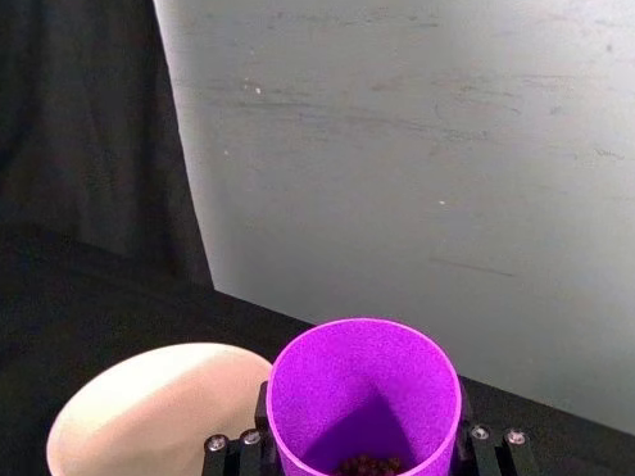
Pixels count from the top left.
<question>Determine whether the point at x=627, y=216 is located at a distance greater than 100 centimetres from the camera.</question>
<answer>no</answer>
